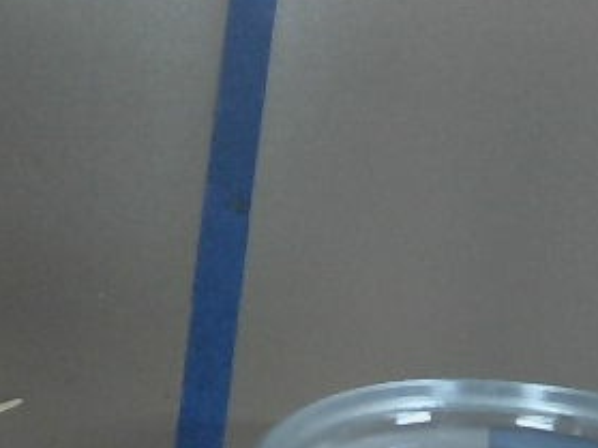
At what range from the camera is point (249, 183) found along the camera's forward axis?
21.4 centimetres

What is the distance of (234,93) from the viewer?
0.707 feet

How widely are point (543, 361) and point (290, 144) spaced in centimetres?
7.2

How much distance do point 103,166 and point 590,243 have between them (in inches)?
4.13

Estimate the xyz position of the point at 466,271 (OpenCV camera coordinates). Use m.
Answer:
(0.036, 0.010, 0.213)

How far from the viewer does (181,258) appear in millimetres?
214

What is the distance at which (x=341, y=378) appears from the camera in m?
0.212

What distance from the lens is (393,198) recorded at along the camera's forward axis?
21.4 cm

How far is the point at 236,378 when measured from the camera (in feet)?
0.695

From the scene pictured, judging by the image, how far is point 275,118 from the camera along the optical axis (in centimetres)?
21.5

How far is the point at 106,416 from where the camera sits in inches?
8.33

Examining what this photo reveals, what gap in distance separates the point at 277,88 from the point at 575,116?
0.065 meters

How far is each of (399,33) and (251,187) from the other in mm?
46

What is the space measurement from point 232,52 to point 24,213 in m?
0.054

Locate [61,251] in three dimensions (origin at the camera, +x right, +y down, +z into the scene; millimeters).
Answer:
(-48, 6, 214)

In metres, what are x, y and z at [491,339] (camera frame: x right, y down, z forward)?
(0.042, 0.025, 0.212)

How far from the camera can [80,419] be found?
212 mm

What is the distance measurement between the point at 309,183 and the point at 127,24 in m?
0.050
